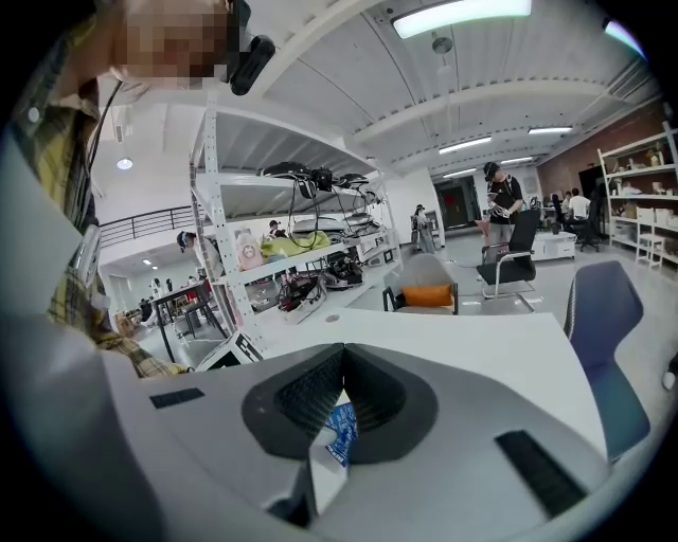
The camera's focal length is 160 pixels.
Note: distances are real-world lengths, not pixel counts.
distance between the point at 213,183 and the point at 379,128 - 285.8 cm
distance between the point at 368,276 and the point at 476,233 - 571.7 cm
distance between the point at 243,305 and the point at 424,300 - 112.2 cm
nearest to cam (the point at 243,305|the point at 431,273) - the point at 243,305
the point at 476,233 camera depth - 479.3 cm
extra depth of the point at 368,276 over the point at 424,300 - 48.6 cm
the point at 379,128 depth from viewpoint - 219.8 cm
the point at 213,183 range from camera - 49.7 cm
